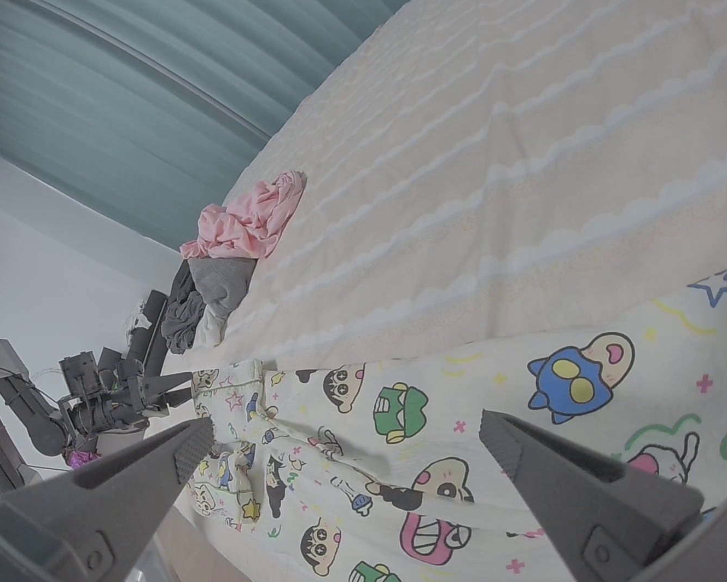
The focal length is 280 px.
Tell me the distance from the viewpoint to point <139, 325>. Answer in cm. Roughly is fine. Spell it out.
Two hundred one centimetres
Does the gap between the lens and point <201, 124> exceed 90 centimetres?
Yes
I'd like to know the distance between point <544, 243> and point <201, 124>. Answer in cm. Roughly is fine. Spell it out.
One hundred eighty-eight centimetres
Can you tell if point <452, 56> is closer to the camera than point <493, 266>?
No
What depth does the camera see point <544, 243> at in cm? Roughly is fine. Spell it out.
Seventeen centimetres
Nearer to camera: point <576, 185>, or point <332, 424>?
Point <576, 185>
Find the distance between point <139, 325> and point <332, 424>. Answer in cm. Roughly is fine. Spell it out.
Two hundred sixty-one centimetres
